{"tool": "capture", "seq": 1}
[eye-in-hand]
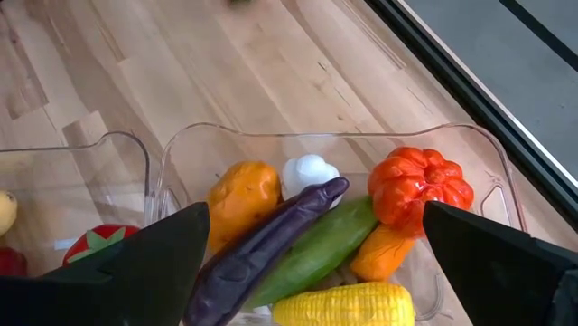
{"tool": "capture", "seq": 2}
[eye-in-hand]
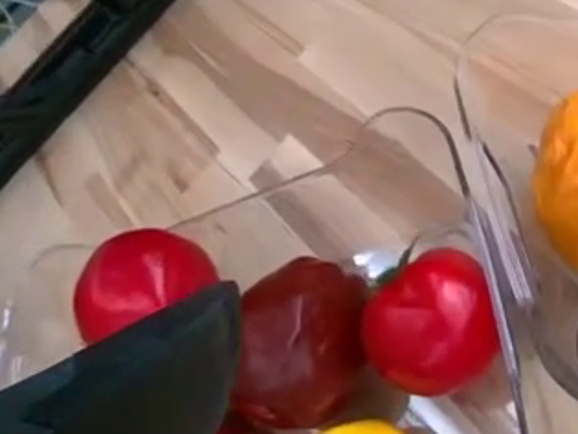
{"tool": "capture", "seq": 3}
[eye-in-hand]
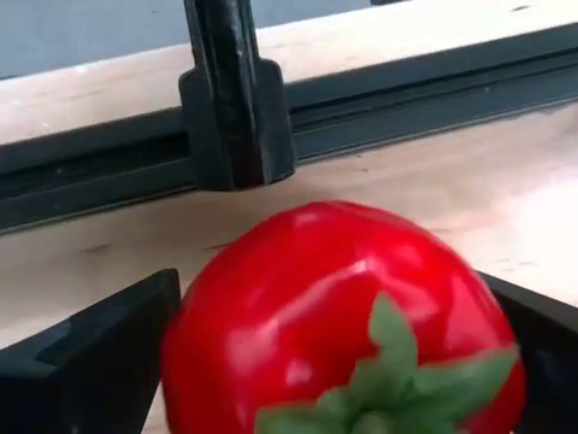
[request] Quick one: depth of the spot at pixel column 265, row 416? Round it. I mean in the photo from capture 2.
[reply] ~12 inches.
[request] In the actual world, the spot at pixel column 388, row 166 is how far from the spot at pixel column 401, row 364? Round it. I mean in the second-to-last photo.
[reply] ~6 inches.
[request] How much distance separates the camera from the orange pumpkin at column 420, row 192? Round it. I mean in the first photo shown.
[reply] ~9 inches.
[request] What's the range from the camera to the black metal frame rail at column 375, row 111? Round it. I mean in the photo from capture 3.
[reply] ~4 inches.
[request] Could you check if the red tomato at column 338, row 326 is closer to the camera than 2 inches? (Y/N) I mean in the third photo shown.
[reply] N.
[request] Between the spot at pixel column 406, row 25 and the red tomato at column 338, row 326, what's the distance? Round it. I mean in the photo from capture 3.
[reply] ~4 inches.
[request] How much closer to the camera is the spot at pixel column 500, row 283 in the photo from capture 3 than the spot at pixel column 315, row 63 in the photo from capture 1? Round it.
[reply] 11 inches.
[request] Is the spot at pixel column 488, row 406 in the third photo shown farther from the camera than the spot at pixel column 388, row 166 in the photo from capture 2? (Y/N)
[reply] N.
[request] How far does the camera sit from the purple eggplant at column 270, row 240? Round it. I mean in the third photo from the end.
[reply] ~9 inches.
